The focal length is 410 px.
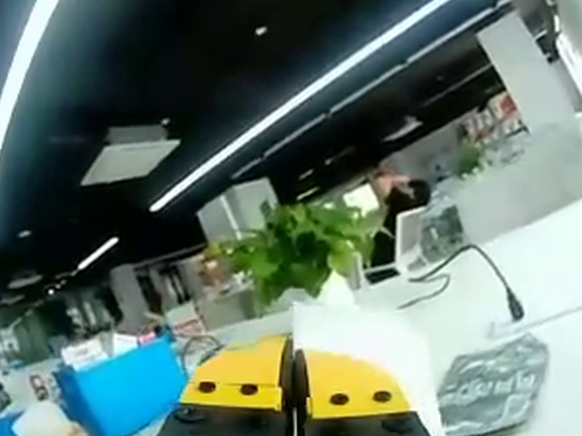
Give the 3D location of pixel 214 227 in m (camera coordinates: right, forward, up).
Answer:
(-1.004, 5.375, -0.143)

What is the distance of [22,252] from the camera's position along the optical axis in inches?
206.82

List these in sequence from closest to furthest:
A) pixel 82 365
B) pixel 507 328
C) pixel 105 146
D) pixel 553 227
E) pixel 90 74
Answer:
pixel 507 328, pixel 82 365, pixel 553 227, pixel 90 74, pixel 105 146

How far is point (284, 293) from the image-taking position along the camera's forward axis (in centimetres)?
95.9

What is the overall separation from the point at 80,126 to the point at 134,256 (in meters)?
2.254

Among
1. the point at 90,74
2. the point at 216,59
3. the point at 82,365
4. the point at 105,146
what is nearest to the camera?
the point at 82,365

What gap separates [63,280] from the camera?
524.0 cm

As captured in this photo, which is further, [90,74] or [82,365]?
[90,74]

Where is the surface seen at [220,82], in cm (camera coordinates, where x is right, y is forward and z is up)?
(-67.5, 366.7, 125.3)

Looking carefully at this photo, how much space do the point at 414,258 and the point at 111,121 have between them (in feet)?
9.667

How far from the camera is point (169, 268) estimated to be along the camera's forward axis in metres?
5.204

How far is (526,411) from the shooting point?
273 millimetres

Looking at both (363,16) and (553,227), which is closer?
(553,227)

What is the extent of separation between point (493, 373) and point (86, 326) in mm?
5835

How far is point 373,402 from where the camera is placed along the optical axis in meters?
0.081

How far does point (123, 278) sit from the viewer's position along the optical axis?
17.080 feet

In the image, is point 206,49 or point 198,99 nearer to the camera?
point 206,49

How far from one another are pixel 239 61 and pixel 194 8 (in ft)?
2.856

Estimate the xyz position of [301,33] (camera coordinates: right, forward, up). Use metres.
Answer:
(0.085, 3.356, 1.609)

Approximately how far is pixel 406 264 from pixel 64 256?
4.744 metres

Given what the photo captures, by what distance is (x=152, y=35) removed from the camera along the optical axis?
271.0 cm

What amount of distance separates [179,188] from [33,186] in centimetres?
191.6

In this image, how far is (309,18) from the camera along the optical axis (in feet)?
10.479
